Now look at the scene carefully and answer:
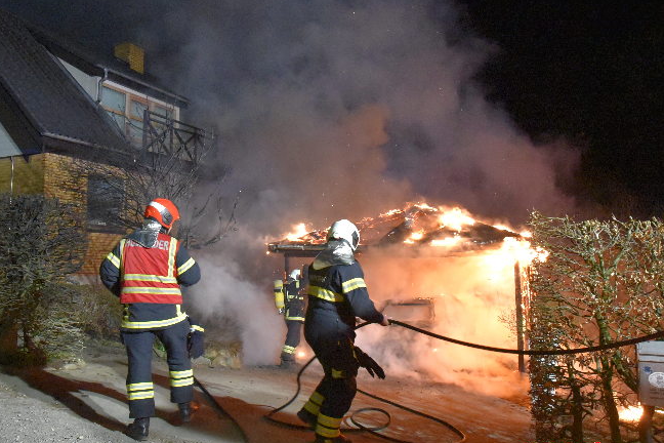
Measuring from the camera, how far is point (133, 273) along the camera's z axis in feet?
13.1

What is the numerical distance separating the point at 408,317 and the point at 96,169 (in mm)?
7546

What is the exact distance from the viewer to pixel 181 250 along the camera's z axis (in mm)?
4186

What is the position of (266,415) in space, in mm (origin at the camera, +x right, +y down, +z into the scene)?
(-575, 1713, 4650)

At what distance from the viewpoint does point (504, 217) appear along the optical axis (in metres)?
19.7

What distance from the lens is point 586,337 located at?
4378 millimetres

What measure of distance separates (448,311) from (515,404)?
540 cm

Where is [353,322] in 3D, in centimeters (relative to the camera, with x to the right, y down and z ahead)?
(17, 80, 418)

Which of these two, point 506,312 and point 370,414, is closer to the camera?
point 370,414

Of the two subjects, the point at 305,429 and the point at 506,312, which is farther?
the point at 506,312

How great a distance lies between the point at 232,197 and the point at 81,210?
4.85m

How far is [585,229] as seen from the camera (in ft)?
13.9

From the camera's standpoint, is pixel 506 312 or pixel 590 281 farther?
pixel 506 312

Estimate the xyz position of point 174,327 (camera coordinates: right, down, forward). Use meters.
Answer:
(-1.22, 0.82, 4.08)

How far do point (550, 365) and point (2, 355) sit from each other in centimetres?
557

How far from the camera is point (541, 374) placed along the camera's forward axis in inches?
187

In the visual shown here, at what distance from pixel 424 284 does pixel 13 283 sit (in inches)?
400

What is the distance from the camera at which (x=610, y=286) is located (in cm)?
413

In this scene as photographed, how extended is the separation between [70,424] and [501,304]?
458 inches

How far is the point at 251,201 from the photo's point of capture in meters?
14.9

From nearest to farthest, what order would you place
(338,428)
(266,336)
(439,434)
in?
(338,428) → (439,434) → (266,336)

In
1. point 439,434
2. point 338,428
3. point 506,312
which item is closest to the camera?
point 338,428

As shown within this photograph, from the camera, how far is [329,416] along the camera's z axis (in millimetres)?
3906
